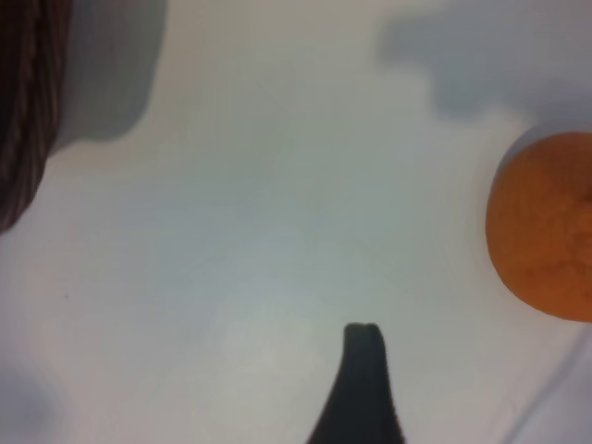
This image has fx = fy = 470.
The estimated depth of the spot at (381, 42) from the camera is 213 mm.
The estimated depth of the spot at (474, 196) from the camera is 225 mm.
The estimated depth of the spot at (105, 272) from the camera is 242 mm.
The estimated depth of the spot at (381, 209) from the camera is 229 mm.
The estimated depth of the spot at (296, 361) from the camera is 243 mm.
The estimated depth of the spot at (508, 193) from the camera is 209 mm.
